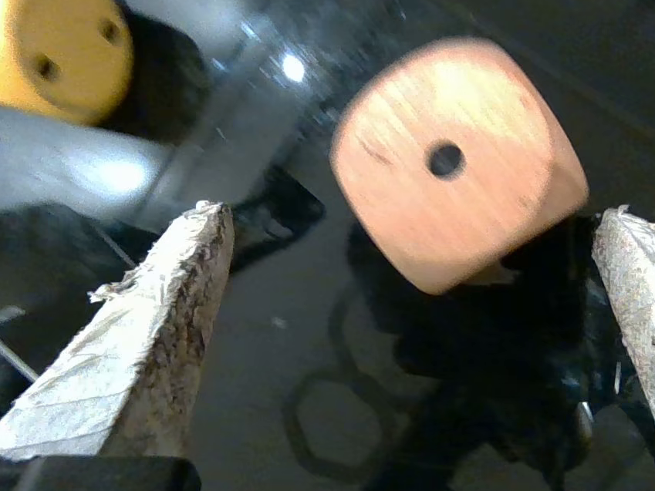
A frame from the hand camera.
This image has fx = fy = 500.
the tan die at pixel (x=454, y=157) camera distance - 114 millimeters
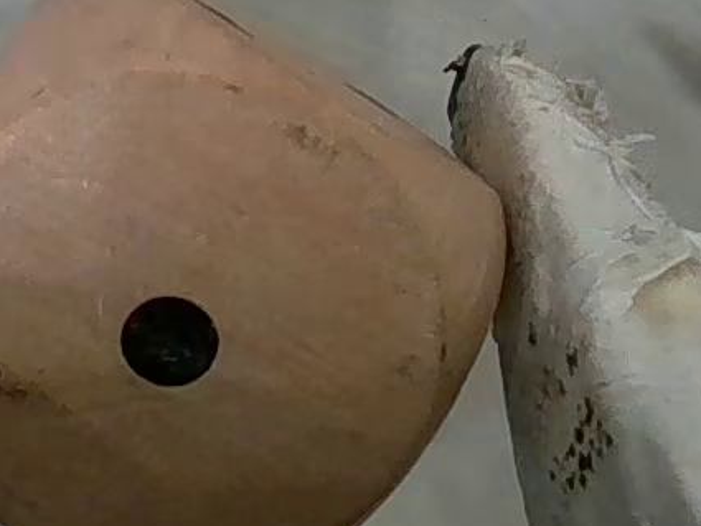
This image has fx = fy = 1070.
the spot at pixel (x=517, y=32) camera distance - 757 millimeters
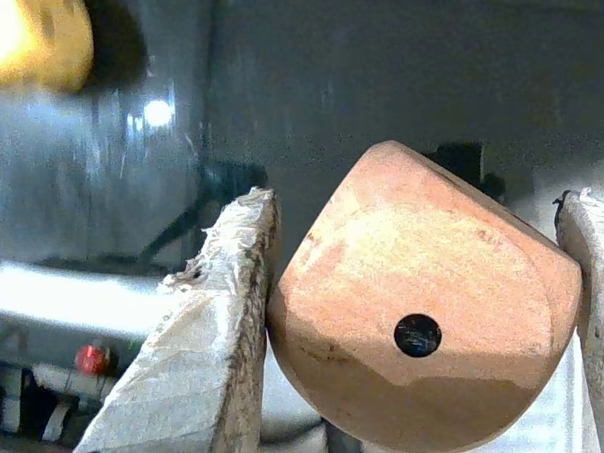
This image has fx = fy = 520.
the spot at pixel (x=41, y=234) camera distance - 300 millimeters
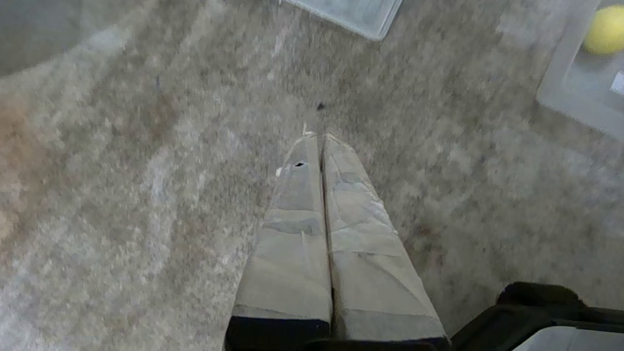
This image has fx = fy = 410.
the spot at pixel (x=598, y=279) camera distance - 629 millimeters
